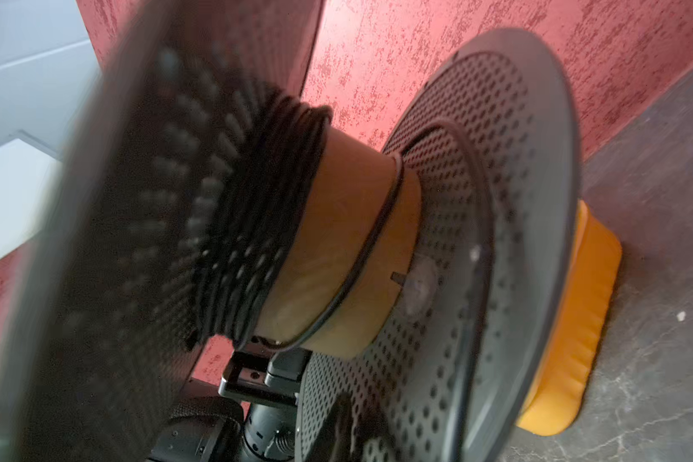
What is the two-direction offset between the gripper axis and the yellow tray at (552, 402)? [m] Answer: 0.153 m to the right; 0.143 m down
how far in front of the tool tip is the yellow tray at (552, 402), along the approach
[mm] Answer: 105 mm
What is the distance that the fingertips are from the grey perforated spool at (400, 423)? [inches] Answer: 1.1 in
